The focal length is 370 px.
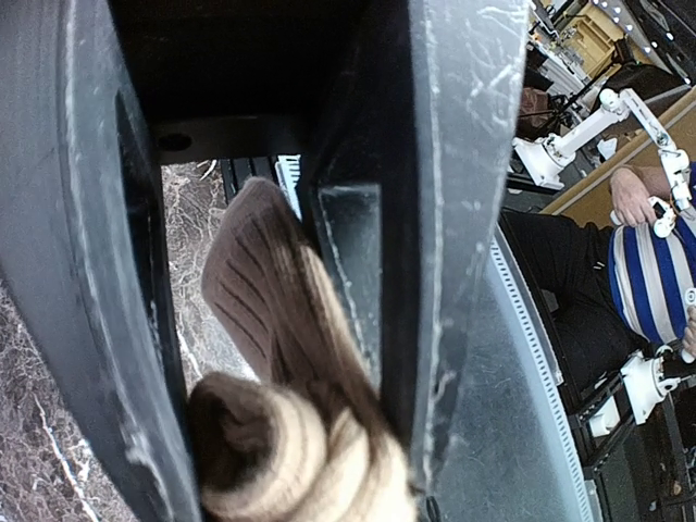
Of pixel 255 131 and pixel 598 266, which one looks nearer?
pixel 255 131

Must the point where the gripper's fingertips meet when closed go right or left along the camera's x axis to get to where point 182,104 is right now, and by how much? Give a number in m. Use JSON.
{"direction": "left", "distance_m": 0.034}

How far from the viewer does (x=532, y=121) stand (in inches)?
113.37

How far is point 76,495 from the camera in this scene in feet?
0.773

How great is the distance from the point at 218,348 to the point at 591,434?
27.94 inches

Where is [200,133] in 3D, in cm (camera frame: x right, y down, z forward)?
(-3.1, -2.9, 7.7)

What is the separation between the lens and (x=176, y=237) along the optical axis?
40.6cm

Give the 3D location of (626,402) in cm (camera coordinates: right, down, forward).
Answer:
(68.2, 33.3, 65.7)

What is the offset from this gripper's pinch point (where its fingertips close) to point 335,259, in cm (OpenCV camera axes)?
(-0.3, -5.5, -1.7)

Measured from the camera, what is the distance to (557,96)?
10.376ft

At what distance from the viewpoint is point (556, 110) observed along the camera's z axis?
3.033 meters

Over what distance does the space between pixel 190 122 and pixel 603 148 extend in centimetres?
496.1

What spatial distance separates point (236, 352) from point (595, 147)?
4849mm

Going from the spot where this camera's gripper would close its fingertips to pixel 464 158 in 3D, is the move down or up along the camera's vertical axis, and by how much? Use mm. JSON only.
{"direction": "up", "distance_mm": 66}

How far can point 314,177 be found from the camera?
7.7cm

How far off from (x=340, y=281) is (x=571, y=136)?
38.36 inches

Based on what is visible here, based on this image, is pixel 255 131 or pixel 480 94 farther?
pixel 255 131

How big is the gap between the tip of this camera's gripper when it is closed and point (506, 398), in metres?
0.512

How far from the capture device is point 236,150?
0.089m

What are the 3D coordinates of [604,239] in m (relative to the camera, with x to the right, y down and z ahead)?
(0.763, -0.065, 0.887)

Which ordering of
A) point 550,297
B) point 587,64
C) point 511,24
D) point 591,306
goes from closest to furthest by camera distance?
point 511,24, point 591,306, point 550,297, point 587,64

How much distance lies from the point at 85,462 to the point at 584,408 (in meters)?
0.773

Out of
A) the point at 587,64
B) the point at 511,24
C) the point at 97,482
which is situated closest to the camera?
the point at 511,24

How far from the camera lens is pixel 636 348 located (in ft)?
2.459

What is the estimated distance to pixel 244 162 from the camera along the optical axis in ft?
1.647

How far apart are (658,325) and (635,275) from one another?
0.145 meters

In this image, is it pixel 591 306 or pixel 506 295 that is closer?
pixel 506 295
